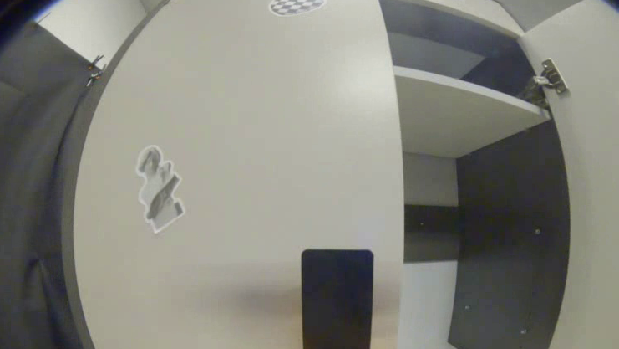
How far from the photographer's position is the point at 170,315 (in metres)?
0.140

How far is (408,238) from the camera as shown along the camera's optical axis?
0.424 meters

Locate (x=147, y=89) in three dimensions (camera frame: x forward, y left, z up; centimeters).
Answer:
(18.7, 13.5, 9.0)

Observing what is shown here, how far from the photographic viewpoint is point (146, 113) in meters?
0.180

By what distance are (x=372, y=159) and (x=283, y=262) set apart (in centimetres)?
9.2

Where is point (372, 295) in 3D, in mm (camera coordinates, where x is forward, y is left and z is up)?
(107, -28, -61)

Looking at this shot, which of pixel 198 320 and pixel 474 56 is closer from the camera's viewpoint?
pixel 198 320

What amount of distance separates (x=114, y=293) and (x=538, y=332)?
46.9 centimetres

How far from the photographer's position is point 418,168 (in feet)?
1.519

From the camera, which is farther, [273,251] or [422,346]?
[422,346]

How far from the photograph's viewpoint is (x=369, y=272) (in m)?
0.110

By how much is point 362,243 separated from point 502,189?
0.323 m

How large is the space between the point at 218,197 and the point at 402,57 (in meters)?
0.414

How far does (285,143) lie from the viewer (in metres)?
0.172

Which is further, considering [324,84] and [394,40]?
[394,40]

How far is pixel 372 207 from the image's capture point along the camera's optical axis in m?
0.161

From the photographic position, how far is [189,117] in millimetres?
178

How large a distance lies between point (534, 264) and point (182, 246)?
1.308 feet

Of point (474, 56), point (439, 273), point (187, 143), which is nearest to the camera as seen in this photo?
point (187, 143)

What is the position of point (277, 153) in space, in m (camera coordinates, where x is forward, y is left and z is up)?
(0.170, 0.020, 0.016)

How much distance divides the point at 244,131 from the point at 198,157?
0.036 m

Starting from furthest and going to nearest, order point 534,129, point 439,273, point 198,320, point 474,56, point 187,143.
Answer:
point 439,273 → point 474,56 → point 534,129 → point 187,143 → point 198,320

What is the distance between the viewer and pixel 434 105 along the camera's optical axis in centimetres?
29.3
